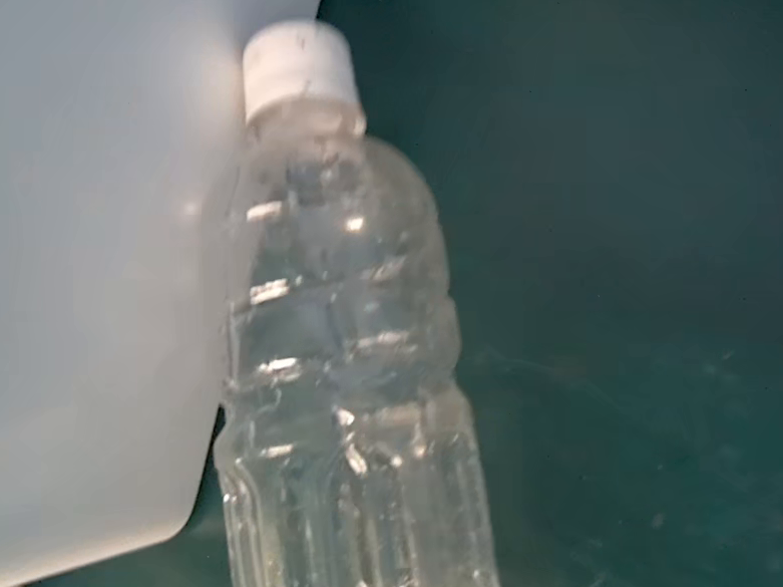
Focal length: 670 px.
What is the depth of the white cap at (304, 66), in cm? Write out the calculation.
Actual size ≈ 2.6 cm
Edge pixels: (242, 75), (351, 60)
Size in the image = √((351 − 242)² + (75 − 60)²) = 110 px
Distance from the camera = focal length × actual size ÷ size in the image = 670 × 2.6 ÷ 110 = 15.8 cm
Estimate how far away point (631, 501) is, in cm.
17.7
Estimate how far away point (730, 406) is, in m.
0.173
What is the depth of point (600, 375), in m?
0.183
